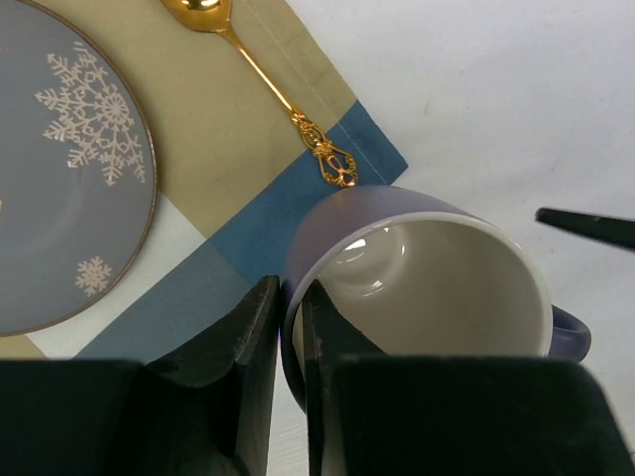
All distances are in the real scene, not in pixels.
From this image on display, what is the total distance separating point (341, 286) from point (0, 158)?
0.233 meters

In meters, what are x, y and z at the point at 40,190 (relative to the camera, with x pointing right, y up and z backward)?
(-0.181, 0.031, -0.272)

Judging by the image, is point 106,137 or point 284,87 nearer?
point 106,137

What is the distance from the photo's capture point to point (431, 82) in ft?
1.038

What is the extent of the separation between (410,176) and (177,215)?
0.567 feet

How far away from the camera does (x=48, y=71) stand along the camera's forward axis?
0.259m

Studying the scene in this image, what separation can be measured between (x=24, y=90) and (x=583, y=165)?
0.413 metres

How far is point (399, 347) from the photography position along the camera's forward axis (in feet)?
0.608

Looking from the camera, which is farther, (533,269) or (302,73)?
(302,73)

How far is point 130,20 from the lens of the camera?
0.268m

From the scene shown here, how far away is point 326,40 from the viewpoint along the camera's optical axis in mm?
297

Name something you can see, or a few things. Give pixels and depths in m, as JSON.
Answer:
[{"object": "blue-and-tan checked cloth placemat", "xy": [209, 154], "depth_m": 0.290}, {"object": "gold metal spoon", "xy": [263, 78], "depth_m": 0.288}, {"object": "round grey-blue plate", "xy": [39, 187], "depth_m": 0.272}]

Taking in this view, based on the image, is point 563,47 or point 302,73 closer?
point 302,73

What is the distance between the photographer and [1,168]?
10.49 inches

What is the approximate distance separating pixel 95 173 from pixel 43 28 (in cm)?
9.0

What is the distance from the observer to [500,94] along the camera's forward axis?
0.328 meters

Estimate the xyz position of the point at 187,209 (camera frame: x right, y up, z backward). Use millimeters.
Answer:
(-90, 20, -292)

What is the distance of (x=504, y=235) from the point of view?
4.98 inches
